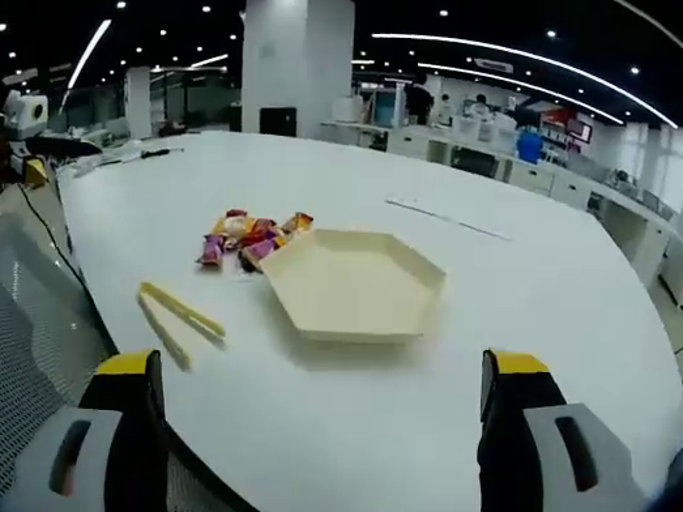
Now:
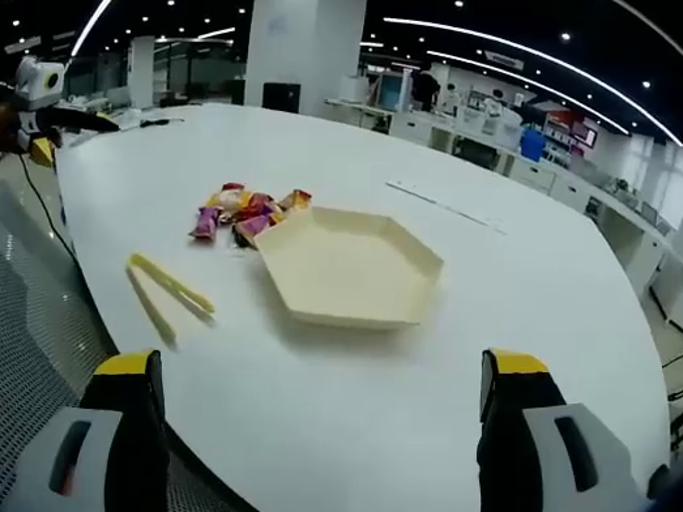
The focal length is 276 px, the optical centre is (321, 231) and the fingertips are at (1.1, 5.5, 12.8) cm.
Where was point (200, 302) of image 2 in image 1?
[210, 326]
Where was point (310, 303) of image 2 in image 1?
[317, 322]
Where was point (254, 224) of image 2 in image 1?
[258, 248]
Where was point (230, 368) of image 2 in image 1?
[242, 388]
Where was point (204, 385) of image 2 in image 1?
[217, 405]
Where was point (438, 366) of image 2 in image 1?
[443, 376]
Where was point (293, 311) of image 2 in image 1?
[301, 330]
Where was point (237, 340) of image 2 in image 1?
[247, 361]
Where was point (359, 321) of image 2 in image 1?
[366, 336]
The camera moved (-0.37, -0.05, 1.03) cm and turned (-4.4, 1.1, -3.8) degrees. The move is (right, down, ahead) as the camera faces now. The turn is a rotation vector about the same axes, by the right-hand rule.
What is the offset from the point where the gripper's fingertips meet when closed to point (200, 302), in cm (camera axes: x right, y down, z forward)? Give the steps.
Same point in image 1: (210, 326)
Lens distortion: too large to triangulate
Depth by eye ≈ 24.2 cm
Right of the camera ≈ -11.8 cm
Down from the camera ≈ 6.9 cm
Offset = (right, down, depth) - fingertips = (-11.8, 6.9, 24.2) - (1.1, 5.5, 12.8) = (-12.9, 1.4, 11.4) cm
Would closing now pinch that exact spot? no
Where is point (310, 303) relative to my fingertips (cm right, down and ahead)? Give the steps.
Same point in image 1: (317, 322)
Lens distortion: small
Corrected for the turn = (317, 322) rotated by (4.4, -1.1, 3.8) degrees = (307, 298)
Shift in y = 298 - 303 = -5 px, too small to triangulate
Depth by eye ≈ 26.6 cm
Right of the camera ≈ -1.1 cm
Down from the camera ≈ 7.2 cm
Offset = (right, down, depth) - fingertips = (-1.1, 7.2, 26.6) - (1.1, 5.5, 12.8) = (-2.2, 1.7, 13.8) cm
Would closing now pinch that exact spot? no
